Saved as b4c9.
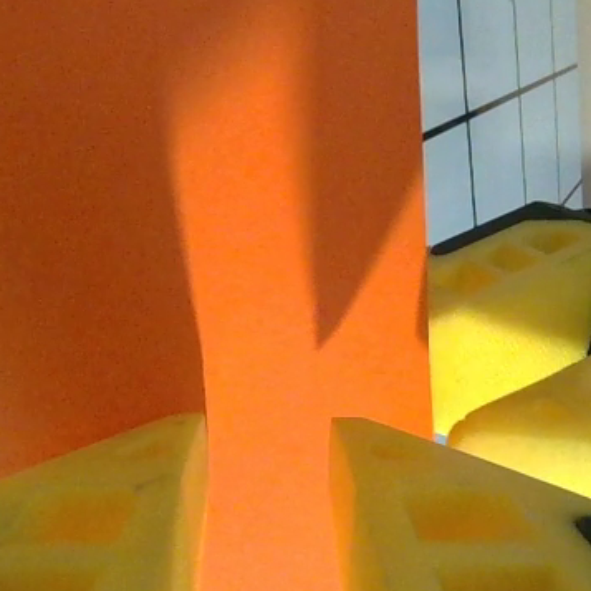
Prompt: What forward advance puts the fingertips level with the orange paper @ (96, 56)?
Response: Approx. 1.5 centimeters

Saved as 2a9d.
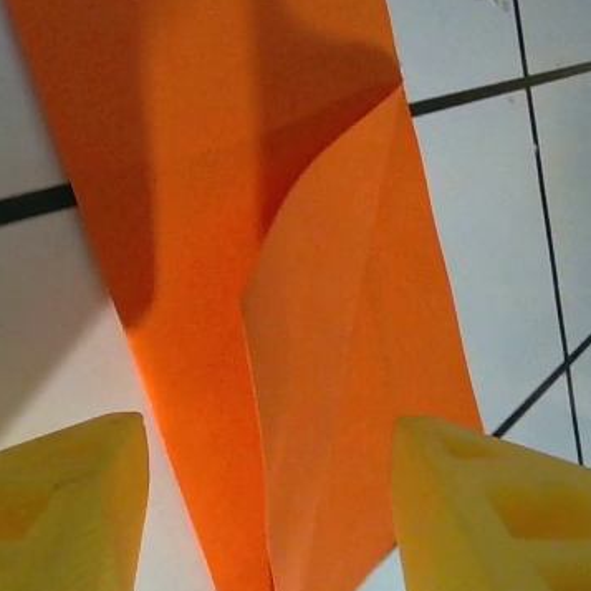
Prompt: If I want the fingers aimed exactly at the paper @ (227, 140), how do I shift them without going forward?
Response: 0.7 centimeters left / 2.8 centimeters up

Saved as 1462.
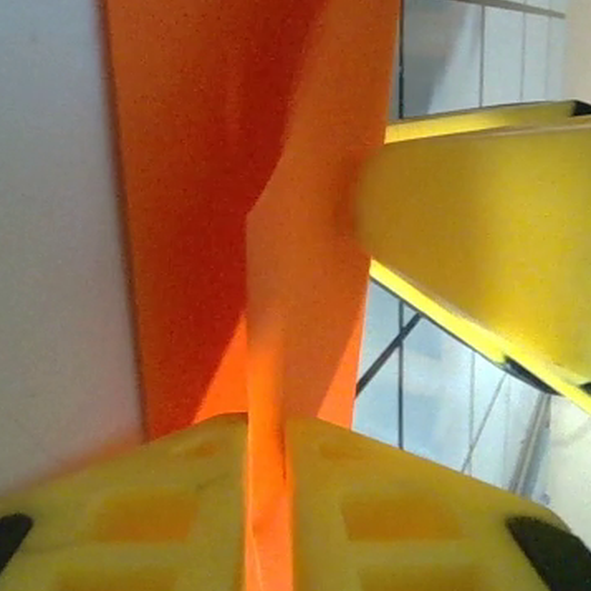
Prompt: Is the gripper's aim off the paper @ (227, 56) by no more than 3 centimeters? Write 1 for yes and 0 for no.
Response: 0

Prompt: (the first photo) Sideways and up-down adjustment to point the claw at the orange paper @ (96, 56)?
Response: 2.2 centimeters left / 5.3 centimeters up

